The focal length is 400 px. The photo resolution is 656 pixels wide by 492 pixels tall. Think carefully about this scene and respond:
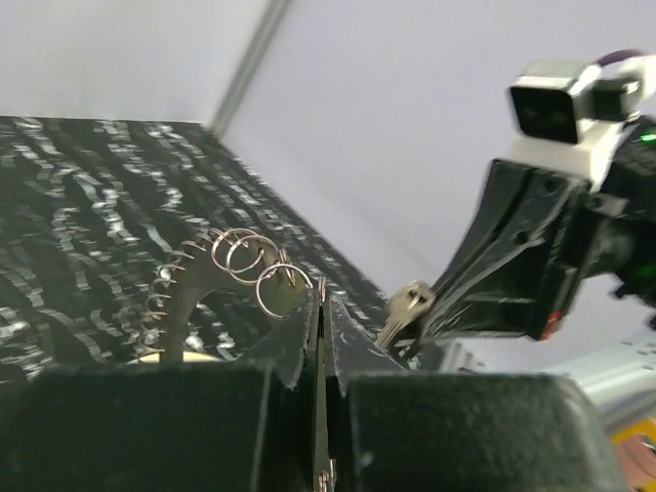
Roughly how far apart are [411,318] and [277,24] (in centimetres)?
82.3

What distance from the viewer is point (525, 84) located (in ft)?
0.77

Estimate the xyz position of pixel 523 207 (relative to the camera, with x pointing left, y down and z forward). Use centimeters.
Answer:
(-11.3, -2.5, 23.3)

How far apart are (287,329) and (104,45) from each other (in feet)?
2.34

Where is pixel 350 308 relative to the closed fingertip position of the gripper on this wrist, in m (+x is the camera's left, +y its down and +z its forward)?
(-0.039, 0.085, 0.569)

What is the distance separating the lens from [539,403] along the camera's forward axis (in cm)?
3.3

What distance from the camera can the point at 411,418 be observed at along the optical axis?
32mm

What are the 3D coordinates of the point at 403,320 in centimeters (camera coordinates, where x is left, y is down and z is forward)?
(-4.0, 3.8, 21.4)

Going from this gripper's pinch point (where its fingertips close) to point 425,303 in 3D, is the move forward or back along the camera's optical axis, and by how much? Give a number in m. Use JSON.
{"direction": "forward", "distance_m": 0.068}

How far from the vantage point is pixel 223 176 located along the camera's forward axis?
80.6cm

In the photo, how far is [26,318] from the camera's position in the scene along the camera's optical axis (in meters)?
0.39

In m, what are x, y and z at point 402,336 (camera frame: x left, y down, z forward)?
(-0.040, 0.048, 0.220)

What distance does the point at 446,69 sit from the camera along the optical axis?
0.73 meters

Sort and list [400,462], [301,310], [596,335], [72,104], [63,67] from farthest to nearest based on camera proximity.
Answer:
[596,335], [72,104], [63,67], [301,310], [400,462]

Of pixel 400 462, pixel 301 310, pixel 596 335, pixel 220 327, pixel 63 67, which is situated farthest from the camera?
pixel 596 335

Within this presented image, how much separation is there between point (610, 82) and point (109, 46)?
69.4 cm

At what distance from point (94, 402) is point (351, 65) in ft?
2.81

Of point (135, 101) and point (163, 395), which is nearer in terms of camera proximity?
point (163, 395)

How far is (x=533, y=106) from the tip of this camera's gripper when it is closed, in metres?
0.19

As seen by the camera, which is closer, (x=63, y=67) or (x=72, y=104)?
(x=63, y=67)

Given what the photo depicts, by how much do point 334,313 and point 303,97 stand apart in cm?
82.2

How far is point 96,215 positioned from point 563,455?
0.61m

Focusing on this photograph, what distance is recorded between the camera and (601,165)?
0.24 metres

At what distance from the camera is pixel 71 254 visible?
470 mm

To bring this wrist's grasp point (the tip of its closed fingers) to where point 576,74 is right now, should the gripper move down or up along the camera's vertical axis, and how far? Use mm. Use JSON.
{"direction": "up", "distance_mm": 116}

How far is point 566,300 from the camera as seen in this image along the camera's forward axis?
0.793 ft

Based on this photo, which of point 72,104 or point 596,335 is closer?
point 72,104
